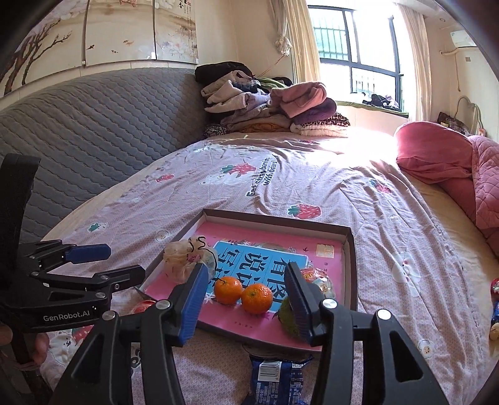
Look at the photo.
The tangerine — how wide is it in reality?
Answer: About 3.8 centimetres
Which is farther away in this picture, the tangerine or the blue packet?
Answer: The tangerine
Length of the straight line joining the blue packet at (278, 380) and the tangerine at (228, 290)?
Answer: About 13.1 centimetres
